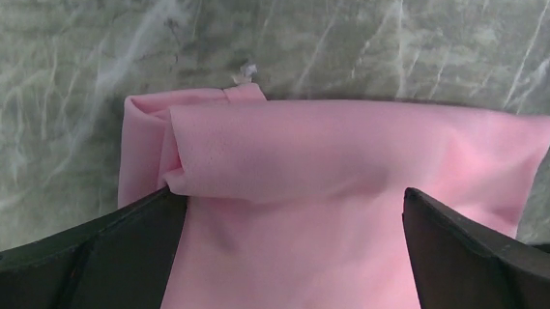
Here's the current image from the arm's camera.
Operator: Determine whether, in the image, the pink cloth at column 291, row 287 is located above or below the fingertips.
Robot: below
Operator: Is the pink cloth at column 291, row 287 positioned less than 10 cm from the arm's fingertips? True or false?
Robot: true
